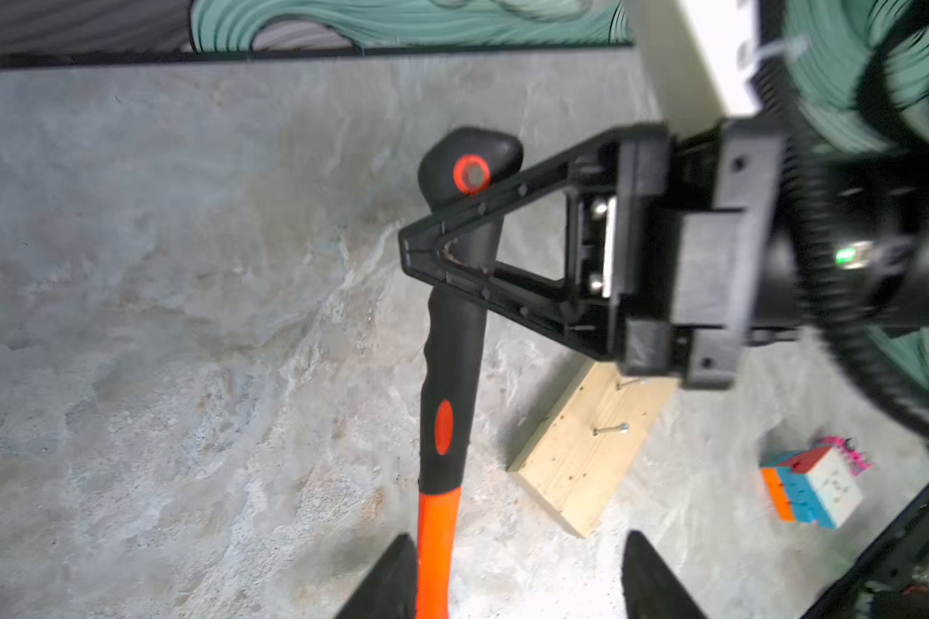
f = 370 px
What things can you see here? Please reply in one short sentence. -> I can see a black and orange tool handle, a robot gripper, a wooden block with nails or screws in it, a colourful cube, a small pink item and some coiled green tubing or cord.
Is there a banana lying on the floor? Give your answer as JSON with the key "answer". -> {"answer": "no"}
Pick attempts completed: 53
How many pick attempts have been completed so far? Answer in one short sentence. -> So far, 53 pick attempts have been completed.
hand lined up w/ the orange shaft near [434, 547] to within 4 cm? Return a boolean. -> false
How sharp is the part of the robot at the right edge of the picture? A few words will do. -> Blurry and out of focus
